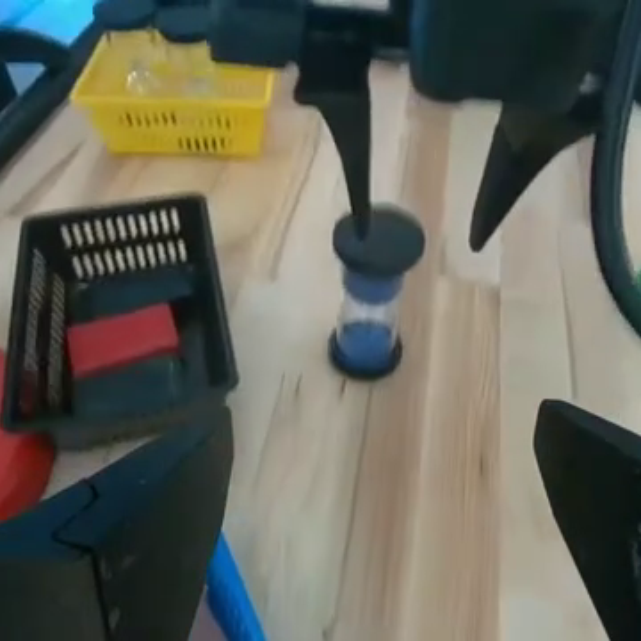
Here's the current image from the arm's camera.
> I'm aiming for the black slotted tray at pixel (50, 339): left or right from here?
Going by the photo, left.
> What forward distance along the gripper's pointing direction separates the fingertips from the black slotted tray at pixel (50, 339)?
About 21.4 centimeters.
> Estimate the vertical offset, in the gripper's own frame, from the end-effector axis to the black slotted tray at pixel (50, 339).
Go 6.6 centimeters down.
